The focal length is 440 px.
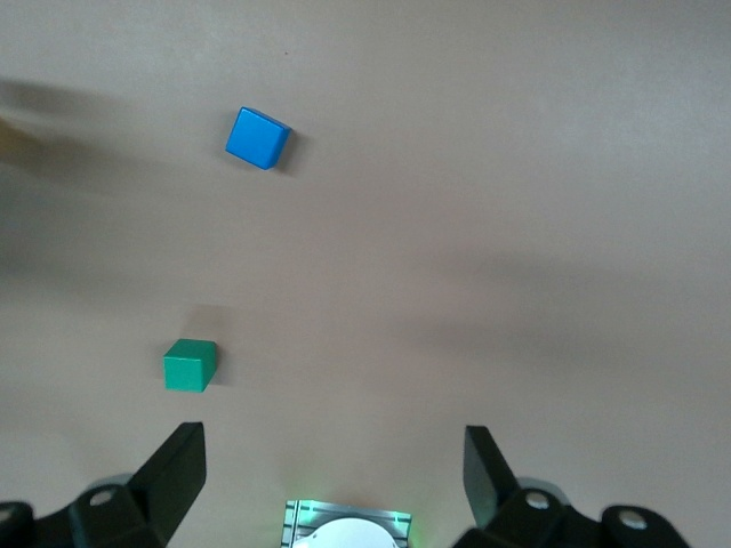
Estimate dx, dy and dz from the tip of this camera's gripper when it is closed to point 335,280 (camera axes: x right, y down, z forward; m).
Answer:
(-0.032, -0.054, 0.410)

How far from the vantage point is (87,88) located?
0.497 meters

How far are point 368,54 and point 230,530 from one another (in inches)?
28.78

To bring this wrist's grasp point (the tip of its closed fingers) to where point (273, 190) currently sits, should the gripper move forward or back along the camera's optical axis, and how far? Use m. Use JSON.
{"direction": "forward", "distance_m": 0.373}

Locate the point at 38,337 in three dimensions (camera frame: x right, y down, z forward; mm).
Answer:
(-448, 84, 593)

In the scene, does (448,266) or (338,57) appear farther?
(448,266)

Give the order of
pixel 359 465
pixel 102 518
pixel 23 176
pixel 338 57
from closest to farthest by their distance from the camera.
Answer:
pixel 102 518, pixel 338 57, pixel 23 176, pixel 359 465

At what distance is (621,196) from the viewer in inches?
21.40

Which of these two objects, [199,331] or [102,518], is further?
[199,331]

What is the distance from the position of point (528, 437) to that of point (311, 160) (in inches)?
19.81

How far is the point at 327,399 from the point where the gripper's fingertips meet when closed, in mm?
485

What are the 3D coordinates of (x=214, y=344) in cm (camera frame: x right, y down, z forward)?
(-21.0, 9.3, 60.1)

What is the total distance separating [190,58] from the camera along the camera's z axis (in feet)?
1.604

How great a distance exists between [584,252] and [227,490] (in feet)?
2.056

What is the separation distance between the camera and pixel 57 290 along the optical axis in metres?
0.573

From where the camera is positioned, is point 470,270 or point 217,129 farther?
point 470,270

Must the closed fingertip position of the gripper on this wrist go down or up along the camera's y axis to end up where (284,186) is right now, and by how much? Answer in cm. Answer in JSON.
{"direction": "up", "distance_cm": 16.8}

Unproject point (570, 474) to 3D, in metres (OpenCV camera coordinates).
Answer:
(0.312, 0.307, 0.676)

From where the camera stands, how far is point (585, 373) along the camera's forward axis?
2.035ft

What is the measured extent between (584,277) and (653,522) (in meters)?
0.532

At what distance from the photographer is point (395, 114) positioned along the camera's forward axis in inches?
20.13

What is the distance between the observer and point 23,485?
67.2cm

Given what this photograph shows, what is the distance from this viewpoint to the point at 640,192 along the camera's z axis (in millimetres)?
542

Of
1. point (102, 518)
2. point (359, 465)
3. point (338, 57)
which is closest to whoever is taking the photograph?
point (102, 518)

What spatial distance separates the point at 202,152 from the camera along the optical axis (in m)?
0.521

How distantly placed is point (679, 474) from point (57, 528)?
833 millimetres

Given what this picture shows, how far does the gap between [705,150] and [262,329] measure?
59.6cm
